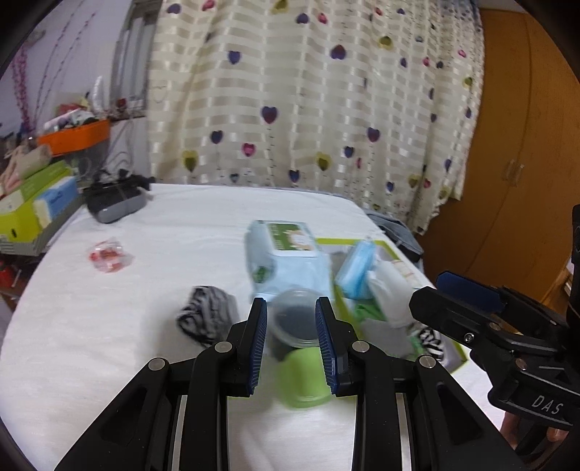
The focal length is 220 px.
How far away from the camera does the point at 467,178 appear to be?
77.2 cm

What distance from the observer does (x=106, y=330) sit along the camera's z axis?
0.19 meters

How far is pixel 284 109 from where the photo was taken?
2.050 feet

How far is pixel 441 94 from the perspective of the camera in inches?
24.87

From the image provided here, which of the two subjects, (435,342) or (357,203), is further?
(357,203)

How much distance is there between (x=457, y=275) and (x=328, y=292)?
16.3cm

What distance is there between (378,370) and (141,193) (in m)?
0.53

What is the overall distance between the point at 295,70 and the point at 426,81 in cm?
56.7

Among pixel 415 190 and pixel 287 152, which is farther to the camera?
pixel 415 190

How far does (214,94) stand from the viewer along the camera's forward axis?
0.53 m

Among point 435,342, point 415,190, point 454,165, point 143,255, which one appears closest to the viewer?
point 435,342

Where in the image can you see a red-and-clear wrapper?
(109, 257)

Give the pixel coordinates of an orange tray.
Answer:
(76, 137)

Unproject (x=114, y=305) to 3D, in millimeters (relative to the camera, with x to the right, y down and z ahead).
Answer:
(-234, 79, 223)

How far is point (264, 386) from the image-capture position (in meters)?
0.20

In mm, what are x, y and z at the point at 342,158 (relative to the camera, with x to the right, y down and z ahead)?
(197, -326, 765)

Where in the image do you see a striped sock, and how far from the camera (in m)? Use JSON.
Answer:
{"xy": [207, 319], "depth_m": 0.224}

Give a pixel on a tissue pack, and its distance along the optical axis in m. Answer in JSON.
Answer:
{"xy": [286, 249], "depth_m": 0.275}

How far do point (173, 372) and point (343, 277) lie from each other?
24.8 cm

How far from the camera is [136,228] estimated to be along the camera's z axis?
36.1cm

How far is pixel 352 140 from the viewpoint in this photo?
725 mm
